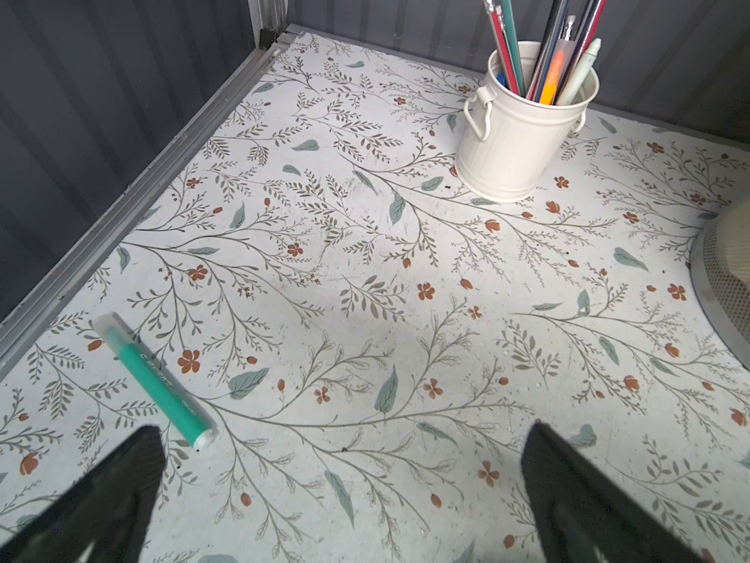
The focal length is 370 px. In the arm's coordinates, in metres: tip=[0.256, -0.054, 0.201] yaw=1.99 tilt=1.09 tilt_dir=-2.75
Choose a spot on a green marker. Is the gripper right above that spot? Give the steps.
Green marker: at (168, 396)
Where the gripper would land: (329, 489)
Offset right in the picture ≈ -0.119 m
Offset up in the picture ≈ 0.054 m
Picture right, in the arm's axes = (cos(yaw), sin(yaw)) = (cos(1.99), sin(1.99)) = (-0.407, 0.913)
Picture up, in the arm's axes = (-sin(yaw), cos(yaw)) = (-0.913, -0.407)
Move = offset right × picture right + offset up × picture up = -0.119 × (-0.407, 0.913) + 0.054 × (-0.913, -0.407) = (-0.001, -0.131) m
Goal = tip + move = (0.256, -0.054) + (-0.001, -0.131) = (0.255, -0.185) m
Length of the move = √((-0.001)² + (-0.131)²) = 0.131 m
Lined up (within 0.02 m)? 0.131 ≥ 0.02, so no
